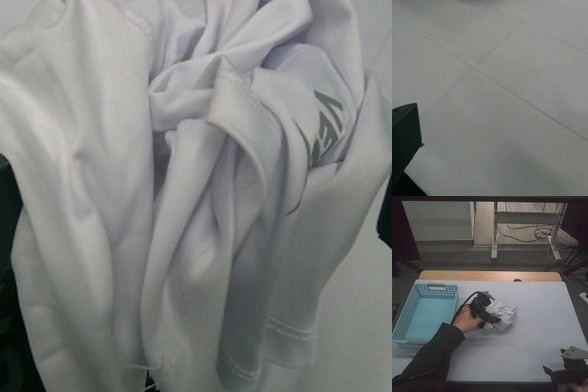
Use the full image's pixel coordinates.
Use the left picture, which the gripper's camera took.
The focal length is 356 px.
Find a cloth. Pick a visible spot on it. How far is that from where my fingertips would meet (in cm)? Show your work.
Where the fingertips would meet: pixel (195, 180), depth ≈ 10.8 cm
Cloth: pixel (201, 164), depth ≈ 9.1 cm
Forward = object depth − fingertip depth = 9.1 − 10.8 = -1.7 cm
Right of the fingertips ≈ 0.1 cm
Down from the fingertips ≈ -0.4 cm
Total distance = √(forward² + right² + down²) = √((-1.7)² + 0.1² + (-0.4)²) = 1.7 cm
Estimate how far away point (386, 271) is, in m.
0.170
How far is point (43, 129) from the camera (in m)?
0.078
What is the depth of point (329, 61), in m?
0.115
